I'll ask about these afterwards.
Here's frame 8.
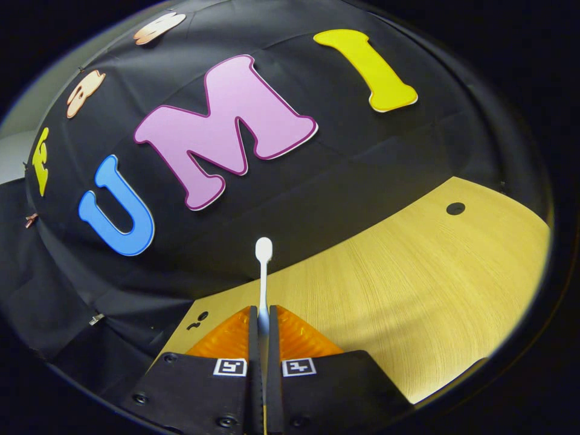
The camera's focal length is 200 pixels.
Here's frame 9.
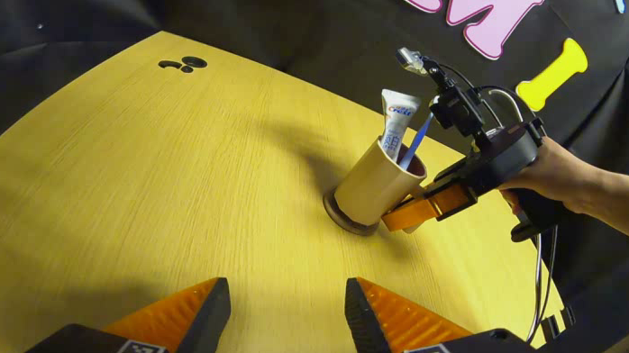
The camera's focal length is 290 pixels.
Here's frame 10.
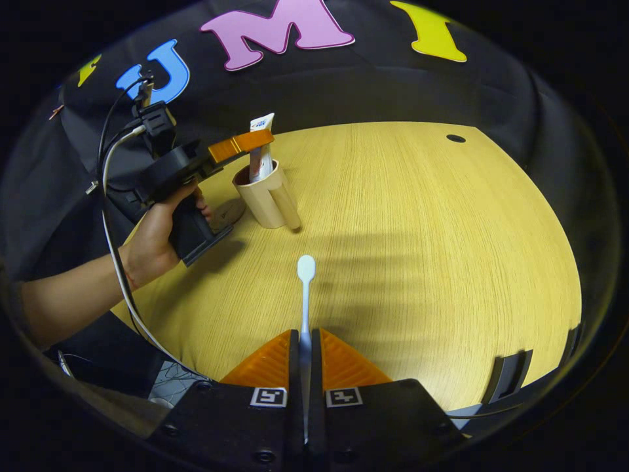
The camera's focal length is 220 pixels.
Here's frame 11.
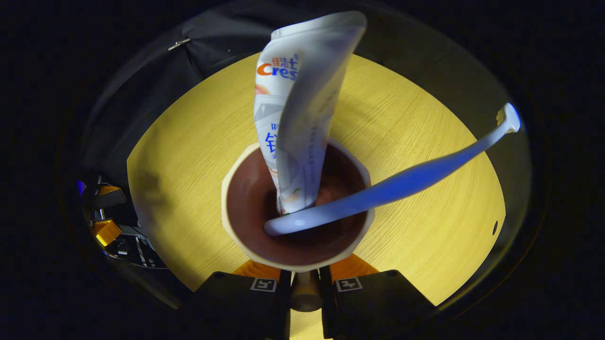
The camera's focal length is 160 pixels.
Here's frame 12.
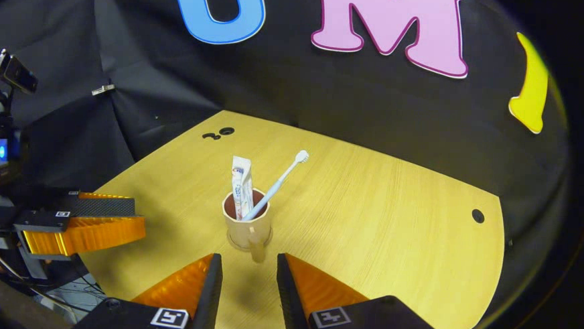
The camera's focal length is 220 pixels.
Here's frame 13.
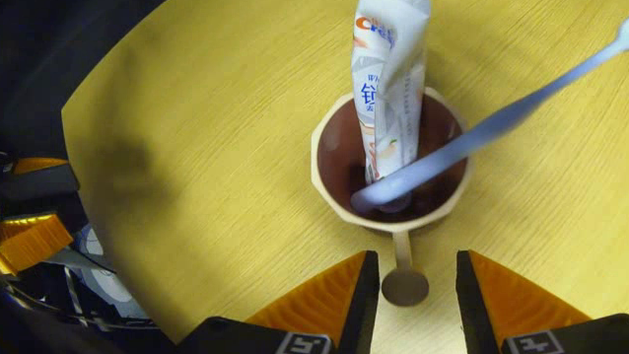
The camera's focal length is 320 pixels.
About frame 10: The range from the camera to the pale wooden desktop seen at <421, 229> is 271 mm.
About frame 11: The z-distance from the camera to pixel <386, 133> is 201 mm.
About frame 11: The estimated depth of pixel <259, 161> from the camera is 90 mm.
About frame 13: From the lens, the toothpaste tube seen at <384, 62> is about 116 mm away.
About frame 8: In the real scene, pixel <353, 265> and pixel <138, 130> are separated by 616 mm, point to point.
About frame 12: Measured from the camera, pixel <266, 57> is 521 mm away.
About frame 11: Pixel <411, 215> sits 165 mm from the camera.
